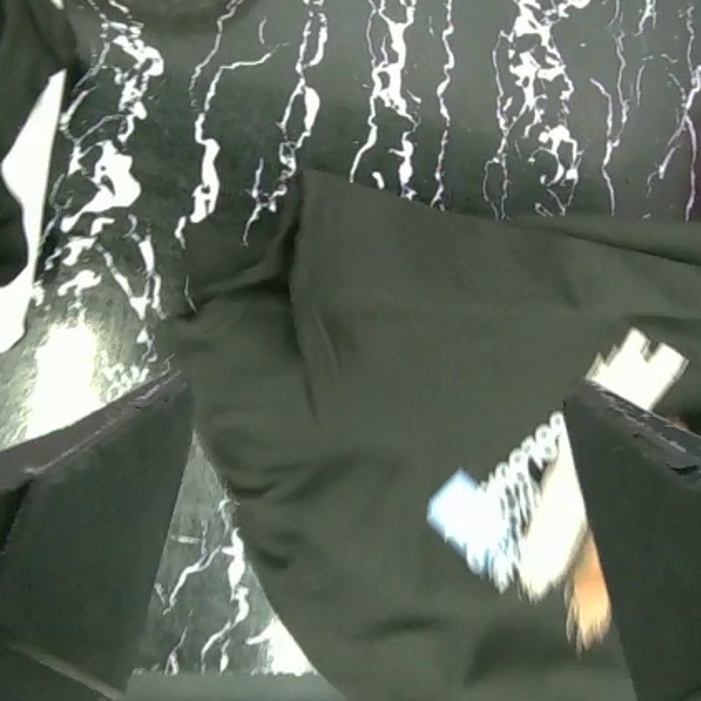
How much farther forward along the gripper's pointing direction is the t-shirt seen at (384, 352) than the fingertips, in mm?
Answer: 155 mm or so.
